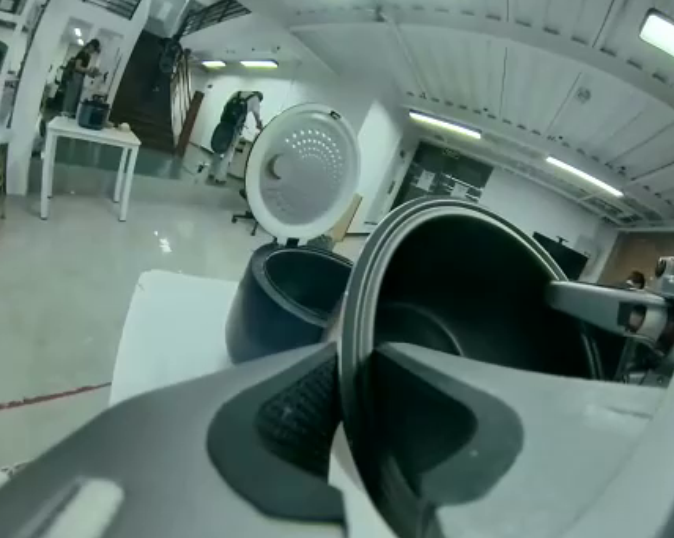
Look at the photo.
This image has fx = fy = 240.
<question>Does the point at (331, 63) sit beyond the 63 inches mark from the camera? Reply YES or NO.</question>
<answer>YES</answer>
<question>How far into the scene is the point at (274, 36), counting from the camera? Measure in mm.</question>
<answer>approx. 2732 millimetres</answer>
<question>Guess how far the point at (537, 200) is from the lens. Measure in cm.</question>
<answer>approx. 368.9 centimetres</answer>
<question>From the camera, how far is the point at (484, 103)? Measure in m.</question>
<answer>approx. 2.412 metres</answer>
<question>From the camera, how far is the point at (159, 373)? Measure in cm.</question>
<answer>approx. 33.5 centimetres</answer>
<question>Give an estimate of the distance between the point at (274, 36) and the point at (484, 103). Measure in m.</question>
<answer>approx. 3.494 metres</answer>
